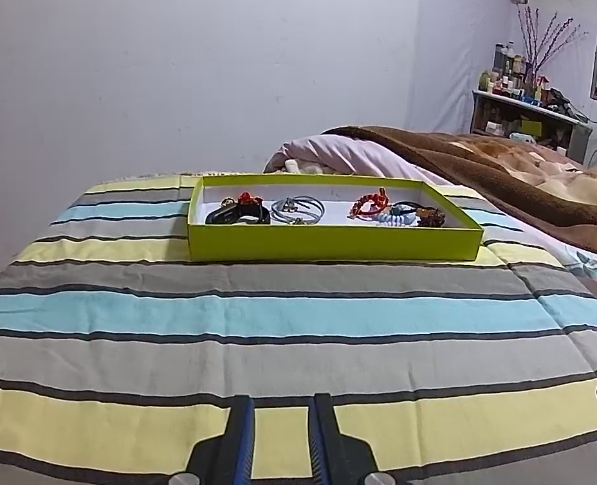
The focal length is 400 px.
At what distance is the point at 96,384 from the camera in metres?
0.193

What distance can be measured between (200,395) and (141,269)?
0.151 meters

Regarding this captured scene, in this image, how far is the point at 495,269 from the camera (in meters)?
0.357

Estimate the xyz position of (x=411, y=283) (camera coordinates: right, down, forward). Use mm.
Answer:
(94, 32, 320)

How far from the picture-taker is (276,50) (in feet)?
4.642

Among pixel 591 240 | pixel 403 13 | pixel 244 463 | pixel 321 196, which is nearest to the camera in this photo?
pixel 244 463

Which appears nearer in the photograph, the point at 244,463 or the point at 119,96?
the point at 244,463

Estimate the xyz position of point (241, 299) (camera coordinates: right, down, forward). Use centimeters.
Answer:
(-4.1, 4.1, 28.2)

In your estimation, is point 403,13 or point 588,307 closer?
point 588,307

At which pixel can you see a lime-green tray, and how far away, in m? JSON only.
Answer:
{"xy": [337, 243], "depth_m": 0.338}

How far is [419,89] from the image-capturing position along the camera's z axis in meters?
1.960

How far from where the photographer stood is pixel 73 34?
969 mm

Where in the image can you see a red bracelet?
(369, 203)

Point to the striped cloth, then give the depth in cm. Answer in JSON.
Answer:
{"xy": [260, 325], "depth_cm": 25.7}

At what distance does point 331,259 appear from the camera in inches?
13.59

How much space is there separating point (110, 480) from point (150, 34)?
133.3cm

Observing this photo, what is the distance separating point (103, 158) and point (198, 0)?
64.1 centimetres

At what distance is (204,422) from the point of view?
180mm

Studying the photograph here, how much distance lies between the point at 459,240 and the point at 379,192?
5.97 inches

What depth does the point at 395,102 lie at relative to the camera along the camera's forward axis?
6.219ft
